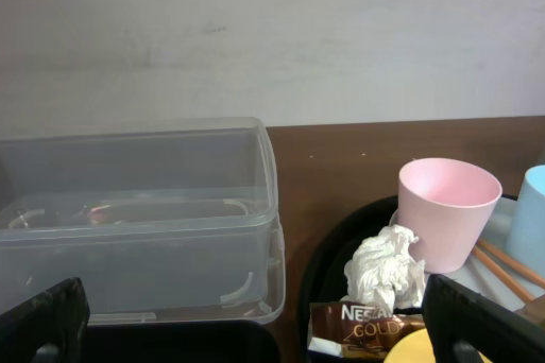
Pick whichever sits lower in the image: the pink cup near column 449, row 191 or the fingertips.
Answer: the fingertips
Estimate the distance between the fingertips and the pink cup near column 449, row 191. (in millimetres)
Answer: 289
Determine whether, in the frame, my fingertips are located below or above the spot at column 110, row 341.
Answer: above
